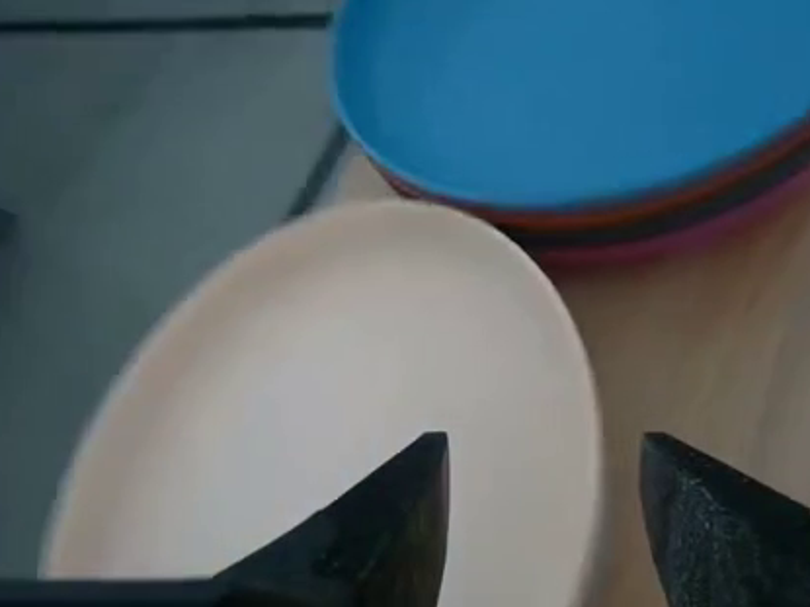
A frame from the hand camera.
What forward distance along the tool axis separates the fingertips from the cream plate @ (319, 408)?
About 0.103 meters.

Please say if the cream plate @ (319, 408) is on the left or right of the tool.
Easy: left.

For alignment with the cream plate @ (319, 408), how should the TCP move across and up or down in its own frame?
You'd move 0.073 meters to the left and 0.036 meters down.

